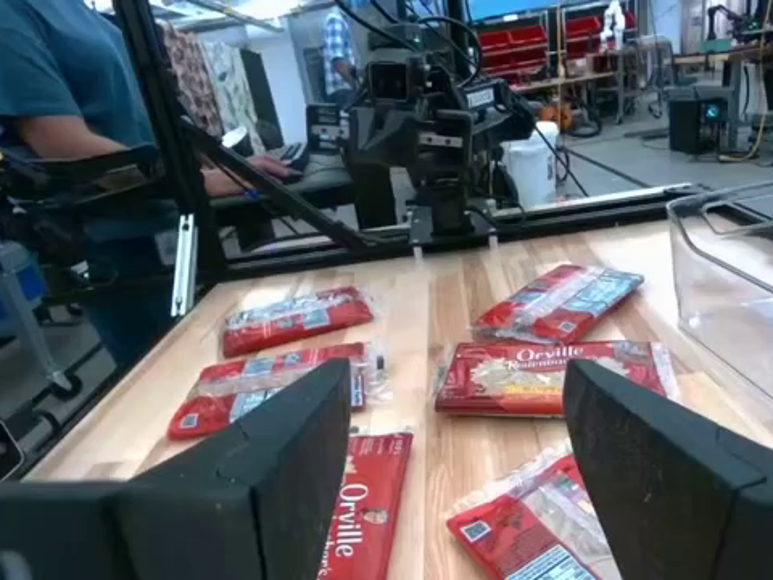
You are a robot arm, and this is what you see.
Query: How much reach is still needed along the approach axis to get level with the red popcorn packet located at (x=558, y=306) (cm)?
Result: 33.9
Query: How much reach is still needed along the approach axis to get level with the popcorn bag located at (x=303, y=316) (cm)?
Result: 39.9
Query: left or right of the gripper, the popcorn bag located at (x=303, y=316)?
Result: left
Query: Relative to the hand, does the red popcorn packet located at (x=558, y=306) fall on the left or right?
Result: right
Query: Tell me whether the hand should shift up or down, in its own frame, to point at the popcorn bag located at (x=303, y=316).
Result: down
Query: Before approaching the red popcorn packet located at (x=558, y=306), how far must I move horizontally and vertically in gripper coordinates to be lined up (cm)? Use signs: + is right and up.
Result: [12.4, -12.2]
